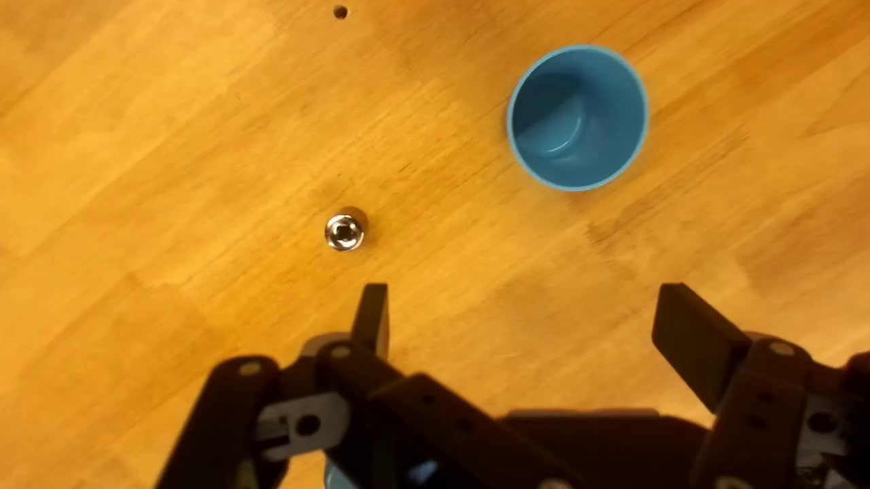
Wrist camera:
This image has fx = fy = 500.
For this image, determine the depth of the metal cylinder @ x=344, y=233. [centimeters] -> Roughly 35.5 cm from the viewpoint.
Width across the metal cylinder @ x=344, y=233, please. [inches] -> Approximately 1.1 in.
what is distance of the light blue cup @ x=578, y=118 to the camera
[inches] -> About 13.6 in from the camera.
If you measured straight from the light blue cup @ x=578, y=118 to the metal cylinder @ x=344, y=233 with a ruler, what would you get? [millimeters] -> roughly 182 mm
